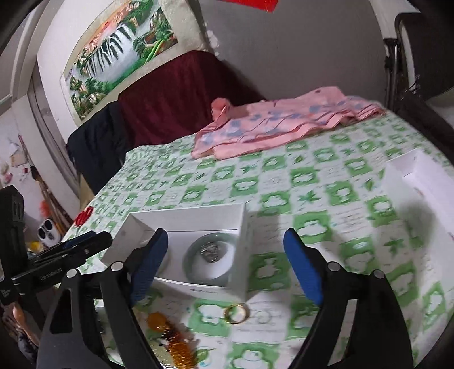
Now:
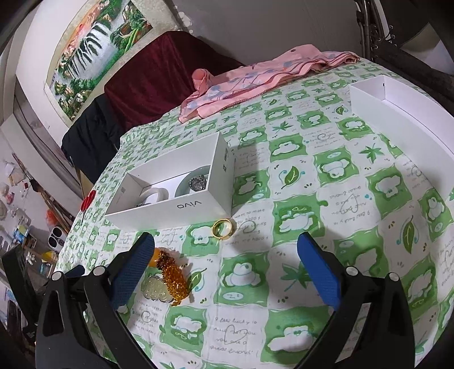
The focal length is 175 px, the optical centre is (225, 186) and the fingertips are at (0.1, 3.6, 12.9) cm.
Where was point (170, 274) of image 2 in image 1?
[174, 345]
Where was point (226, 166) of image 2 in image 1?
[247, 247]
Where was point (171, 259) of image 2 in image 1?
[176, 331]
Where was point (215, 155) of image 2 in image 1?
[239, 237]
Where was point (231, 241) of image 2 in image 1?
[244, 328]
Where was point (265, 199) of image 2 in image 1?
[284, 290]
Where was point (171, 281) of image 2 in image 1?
[175, 350]
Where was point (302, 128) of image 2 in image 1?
[330, 204]
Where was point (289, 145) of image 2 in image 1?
[315, 226]
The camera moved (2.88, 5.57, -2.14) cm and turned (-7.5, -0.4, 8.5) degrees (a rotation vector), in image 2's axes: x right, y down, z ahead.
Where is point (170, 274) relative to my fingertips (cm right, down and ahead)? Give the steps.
Match in image 1: (174, 345)
Lens distortion: too large to triangulate
Estimated depth ≈ 14.0 cm
Right of the camera ≈ -5.1 cm
Down from the camera ≈ 8.1 cm
From the fingertips = (right, down, depth) − fingertips = (-5.1, 8.1, 14.0) − (0.1, 3.6, 12.9) = (-5.2, 4.5, 1.1) cm
If I closed now, would that point be between the fingertips? no
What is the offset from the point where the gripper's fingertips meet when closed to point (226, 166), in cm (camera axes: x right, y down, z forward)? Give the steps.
Match in image 1: (247, 247)
Lens distortion: small
Without the rotation = (247, 247) rotated by (7.5, 0.4, -8.5) degrees = (254, 219)
Disparity in y = 219 − 166 = 53 px
Pixels from centre = 219 − 186 = 33 px
Depth = (focal length × move down − pixels from centre × move ahead) ÷ disparity = (175 × 5.57 − 33 × (-2.14)) ÷ 53 = (974.75 − (-70.62)) ÷ 53 = 1045.37 ÷ 53 = 19.7 cm
Right of the camera = (x − centre x) × depth ÷ focal length = (226 − 225) × 19.7 ÷ 175 = 0.1 cm
Down from the camera = (y − centre y) × depth ÷ focal length = (166 − 186) × 19.7 ÷ 175 = -2.3 cm
From the fingertips = (right, down, depth) − fingertips = (0.1, -2.3, 19.7) − (0.1, 3.6, 12.9) = (0.0, -5.9, 6.8) cm
If I closed now, would that point be between the fingertips? no
